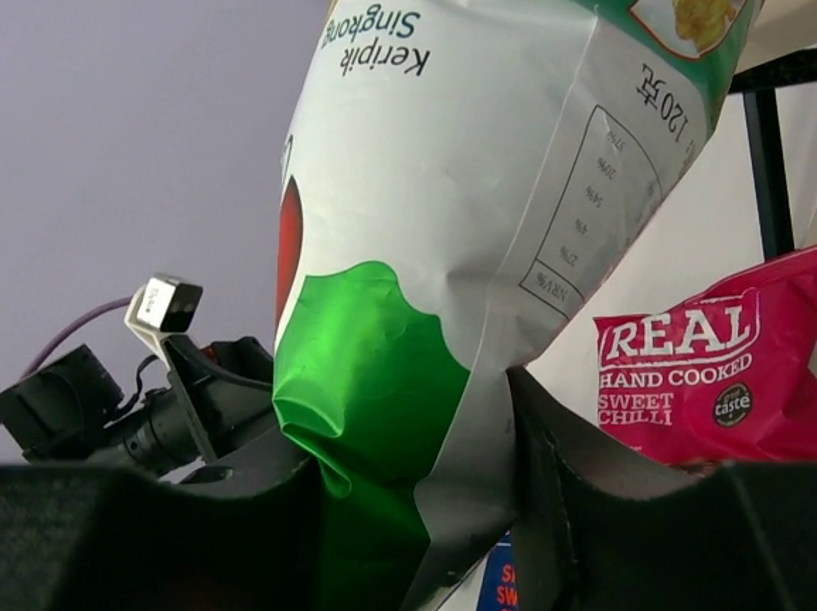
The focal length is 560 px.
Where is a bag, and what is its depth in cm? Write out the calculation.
Position in the image: (707, 383)
Edge pixels: (599, 399), (808, 358)
Apparent size = √((808 − 599)² + (399 − 358)²) = 213 px
Real size ≈ 15.0 cm
Distance from the camera = focal length × real size / apparent size = 560 × 15.0 / 213 = 39.4 cm
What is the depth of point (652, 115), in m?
0.107
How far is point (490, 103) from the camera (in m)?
0.094
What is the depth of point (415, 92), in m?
0.096
